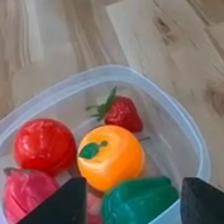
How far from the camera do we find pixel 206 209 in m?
0.086

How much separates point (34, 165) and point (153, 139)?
0.108 m

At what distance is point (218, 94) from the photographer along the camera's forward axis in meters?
0.384

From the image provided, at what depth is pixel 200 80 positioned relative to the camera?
40.0 cm

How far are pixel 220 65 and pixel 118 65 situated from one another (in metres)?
0.106

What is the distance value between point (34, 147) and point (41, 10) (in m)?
0.275

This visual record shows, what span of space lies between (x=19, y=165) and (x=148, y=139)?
0.115 m

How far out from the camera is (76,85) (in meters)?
0.423

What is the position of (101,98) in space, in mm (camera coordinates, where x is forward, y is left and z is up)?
(406, 10, 13)

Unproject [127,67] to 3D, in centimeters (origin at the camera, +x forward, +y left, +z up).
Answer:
(43.7, -1.6, 4.6)

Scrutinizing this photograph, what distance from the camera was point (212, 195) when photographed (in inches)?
3.67

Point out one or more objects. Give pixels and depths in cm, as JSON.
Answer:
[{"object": "produce", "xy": [110, 155], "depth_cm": 29.2}, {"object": "tupperware", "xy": [184, 143], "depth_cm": 35.6}]

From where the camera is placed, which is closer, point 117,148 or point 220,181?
point 117,148

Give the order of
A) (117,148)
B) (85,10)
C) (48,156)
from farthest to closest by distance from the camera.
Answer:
1. (85,10)
2. (48,156)
3. (117,148)

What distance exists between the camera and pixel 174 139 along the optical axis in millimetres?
362

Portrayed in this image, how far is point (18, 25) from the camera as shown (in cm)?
53.9

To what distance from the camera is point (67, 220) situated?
0.078 m
